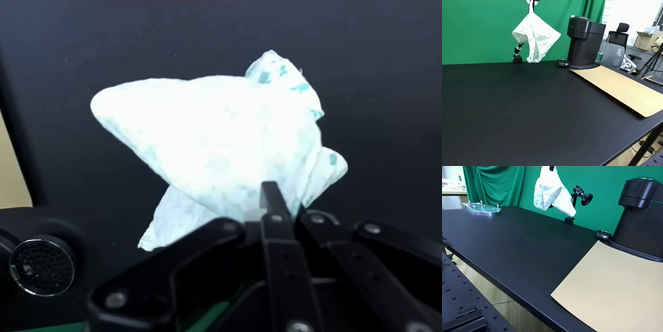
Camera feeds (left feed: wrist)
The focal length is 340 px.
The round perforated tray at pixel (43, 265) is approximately 9 cm in width.
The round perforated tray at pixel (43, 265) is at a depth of 48 cm.
